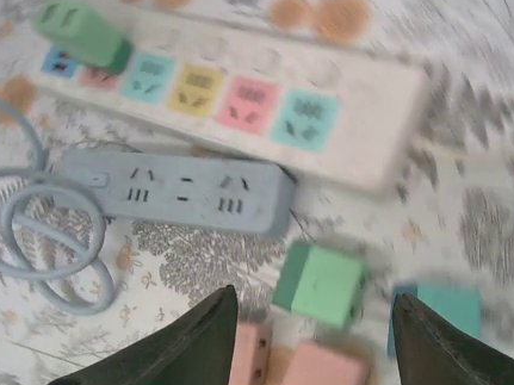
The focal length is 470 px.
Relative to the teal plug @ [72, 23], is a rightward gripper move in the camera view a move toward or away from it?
away from
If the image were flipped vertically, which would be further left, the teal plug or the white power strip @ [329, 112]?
the teal plug
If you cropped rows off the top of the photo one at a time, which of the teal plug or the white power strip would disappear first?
the teal plug
